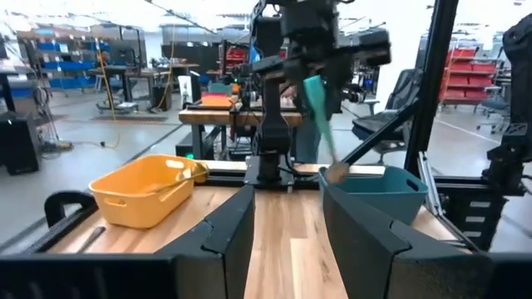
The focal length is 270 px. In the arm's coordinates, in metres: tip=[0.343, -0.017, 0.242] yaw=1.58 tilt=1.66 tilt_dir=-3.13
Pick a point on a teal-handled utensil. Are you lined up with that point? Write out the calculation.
Teal-handled utensil: pixel (312, 83)
Spot straight below the gripper: below the image
Gap right in the image ≈ 0.047 m
Gap up in the image ≈ 0.257 m
Image right, in the arm's axes = (cos(yaw), sin(yaw)) = (cos(1.58), sin(1.58)) = (-0.009, 1.000)
Image up, in the arm's axes = (-sin(yaw), cos(yaw)) = (-1.000, -0.009)
Move = gap right · image right + gap up · image up = 0.047 · (-0.009, 1.000) + 0.257 · (-1.000, -0.009) = (-0.257, 0.045) m
New position = tip + move = (0.343, -0.017) + (-0.257, 0.045) = (0.086, 0.028) m
Length of the move = √((-0.257)² + 0.045²) = 0.261 m
Lined up (within 0.02 m)? 0.261 ≥ 0.02, so no
